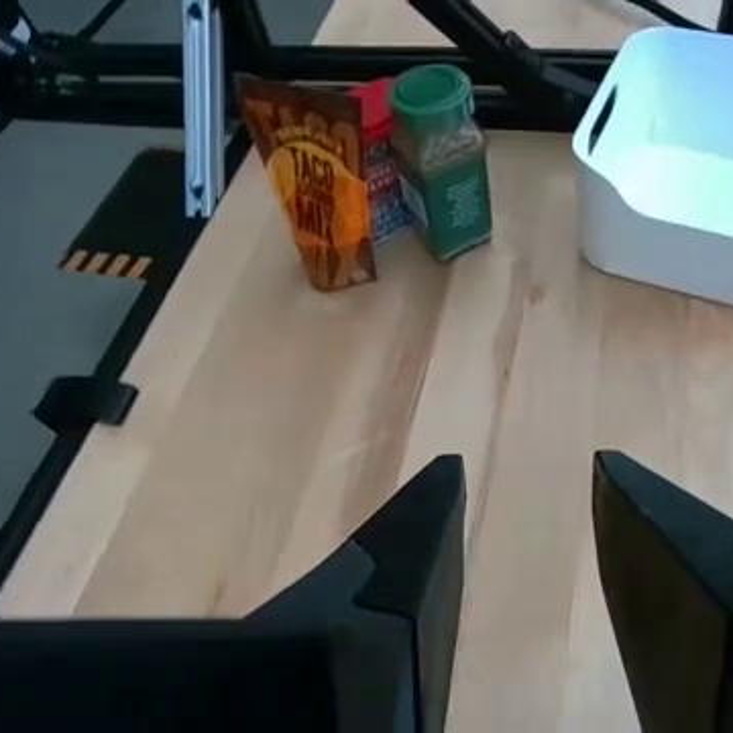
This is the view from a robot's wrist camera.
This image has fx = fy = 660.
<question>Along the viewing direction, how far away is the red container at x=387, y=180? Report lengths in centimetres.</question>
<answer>~40.5cm</answer>
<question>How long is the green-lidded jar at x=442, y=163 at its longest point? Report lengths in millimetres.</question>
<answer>~108mm</answer>
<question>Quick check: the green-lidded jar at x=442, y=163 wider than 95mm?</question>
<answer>Nope</answer>
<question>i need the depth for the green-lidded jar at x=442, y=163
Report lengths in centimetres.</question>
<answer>~36.0cm</answer>
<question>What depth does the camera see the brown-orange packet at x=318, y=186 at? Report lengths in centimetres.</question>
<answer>~36.9cm</answer>
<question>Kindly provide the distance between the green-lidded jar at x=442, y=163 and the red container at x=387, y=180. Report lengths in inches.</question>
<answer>~2.2in</answer>
